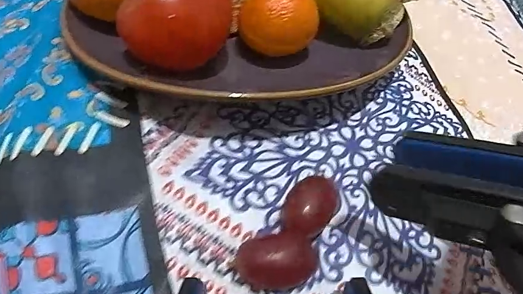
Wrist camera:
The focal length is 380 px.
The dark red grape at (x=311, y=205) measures 18 millimeters across.
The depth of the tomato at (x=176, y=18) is 123 millimeters.
